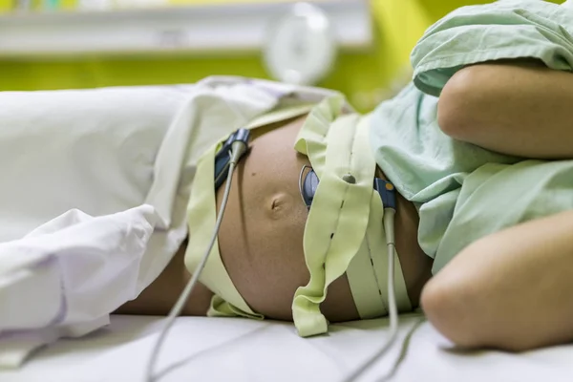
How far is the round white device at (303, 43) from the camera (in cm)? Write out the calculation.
Edges: (301, 2), (301, 84)
Physical size ≈ 24.4 cm
Size in the image = 84 − 2 = 82 px
Focal length ≈ 590 px
Distance from the camera = focal length × physical size ÷ size in the image = 590 × 24.4 ÷ 82 = 175.6 cm
